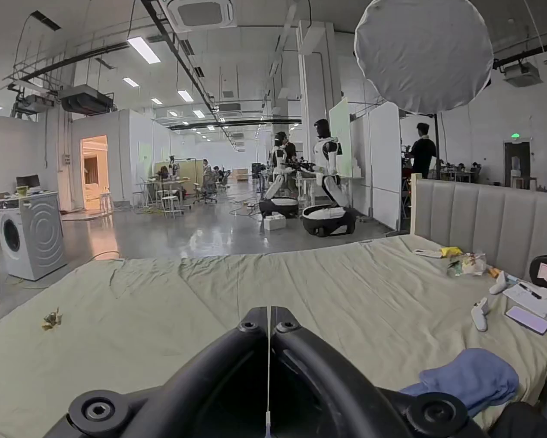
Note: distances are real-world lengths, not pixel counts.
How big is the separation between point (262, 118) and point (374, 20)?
688.8cm

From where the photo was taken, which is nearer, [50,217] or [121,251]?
[50,217]

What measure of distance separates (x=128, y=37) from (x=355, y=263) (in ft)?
15.725

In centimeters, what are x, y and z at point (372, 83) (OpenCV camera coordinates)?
(62.8, -84.1, 130.6)

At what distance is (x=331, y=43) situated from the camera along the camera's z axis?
211.98 inches

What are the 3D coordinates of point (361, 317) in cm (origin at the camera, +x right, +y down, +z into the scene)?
(26.2, 29.7, 67.6)

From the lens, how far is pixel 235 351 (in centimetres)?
7.4

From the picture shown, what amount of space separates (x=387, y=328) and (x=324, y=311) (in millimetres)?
204

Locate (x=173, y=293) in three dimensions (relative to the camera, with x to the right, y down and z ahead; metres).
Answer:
(-0.370, 0.285, 0.849)

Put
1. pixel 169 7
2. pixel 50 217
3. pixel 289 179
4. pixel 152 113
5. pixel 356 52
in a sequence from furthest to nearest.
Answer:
1. pixel 152 113
2. pixel 289 179
3. pixel 169 7
4. pixel 50 217
5. pixel 356 52

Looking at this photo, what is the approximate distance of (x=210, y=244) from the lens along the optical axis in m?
3.268

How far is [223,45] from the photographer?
19.722 feet

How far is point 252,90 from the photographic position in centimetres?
740.5

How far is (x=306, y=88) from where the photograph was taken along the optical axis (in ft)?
19.016

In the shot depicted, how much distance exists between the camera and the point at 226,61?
664.1 centimetres

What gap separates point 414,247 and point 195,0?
3676 mm

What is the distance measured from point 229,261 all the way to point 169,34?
509.5cm

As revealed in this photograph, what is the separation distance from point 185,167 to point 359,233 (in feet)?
17.538

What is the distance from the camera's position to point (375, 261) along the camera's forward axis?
1.084 meters

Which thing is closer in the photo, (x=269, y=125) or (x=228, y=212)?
(x=228, y=212)

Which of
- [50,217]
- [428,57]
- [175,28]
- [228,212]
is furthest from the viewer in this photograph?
[228,212]

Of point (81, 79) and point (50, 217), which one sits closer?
point (50, 217)

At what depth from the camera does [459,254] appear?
0.961 meters
